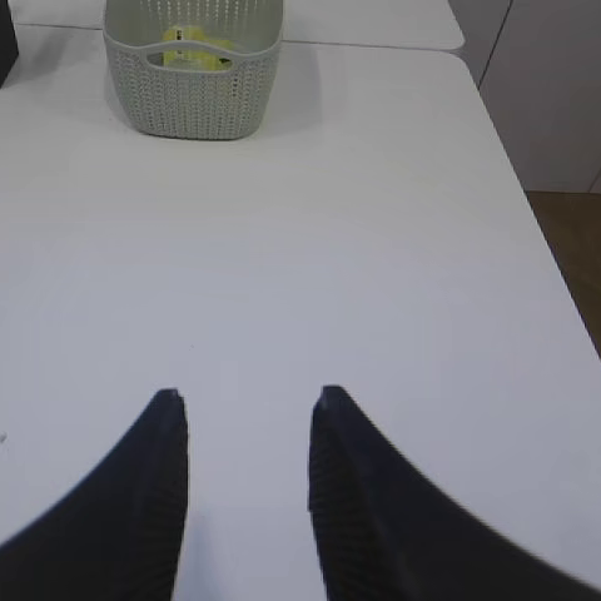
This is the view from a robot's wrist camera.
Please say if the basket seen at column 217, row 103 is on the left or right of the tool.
left

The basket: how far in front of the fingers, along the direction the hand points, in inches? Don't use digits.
seventeen inches

